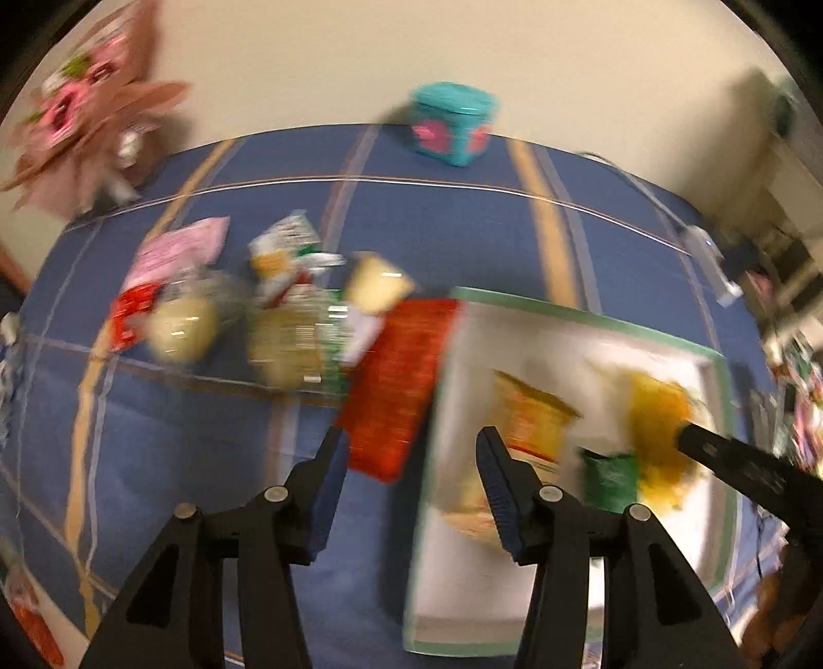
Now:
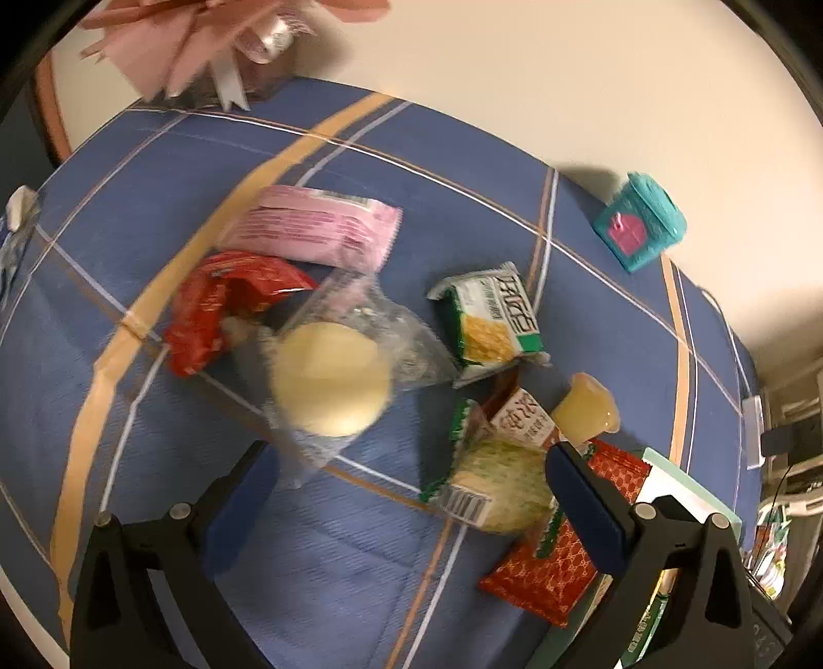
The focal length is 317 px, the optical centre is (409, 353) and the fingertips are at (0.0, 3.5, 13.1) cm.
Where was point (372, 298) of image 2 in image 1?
[194, 274]
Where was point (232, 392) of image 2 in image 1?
[146, 365]
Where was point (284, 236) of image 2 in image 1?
[156, 265]
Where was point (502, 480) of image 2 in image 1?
[269, 342]
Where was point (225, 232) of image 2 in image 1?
[128, 279]
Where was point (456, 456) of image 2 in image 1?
[250, 342]
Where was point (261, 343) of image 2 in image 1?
[144, 324]
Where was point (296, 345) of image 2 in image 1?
[155, 315]
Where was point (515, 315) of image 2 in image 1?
[290, 240]
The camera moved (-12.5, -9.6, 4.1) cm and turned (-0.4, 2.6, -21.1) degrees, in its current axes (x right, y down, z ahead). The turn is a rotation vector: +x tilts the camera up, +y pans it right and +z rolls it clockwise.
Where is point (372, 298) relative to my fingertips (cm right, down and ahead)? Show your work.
Same point in image 1: (194, 274)
Lens distortion: too large to triangulate
Depth ≈ 14.3 cm
Right of the camera = (x - centre x) × depth / focal length = (372 - 409) × 14.3 / 317 = -1.7 cm
Down from the camera = (y - centre y) × depth / focal length = (298 - 353) × 14.3 / 317 = -2.5 cm
From the fingertips = (right, down, depth) - fingertips = (-1.7, -2.5, 14.3) - (0.0, 3.5, 13.1) = (-1.7, -6.0, 1.2) cm
Is that point where the fingertips would close? no
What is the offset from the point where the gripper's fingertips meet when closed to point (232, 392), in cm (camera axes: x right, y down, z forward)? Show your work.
Same point in image 1: (146, 365)
Lens distortion: too large to triangulate
Depth ≈ 15.0 cm
Right of the camera ≈ -9.5 cm
Down from the camera ≈ 2.1 cm
From the fingertips = (right, down, depth) - fingertips = (-9.5, 2.1, 15.0) - (0.0, 3.5, 13.1) = (-9.5, -1.4, 1.9) cm
Is that point where the fingertips would close? no
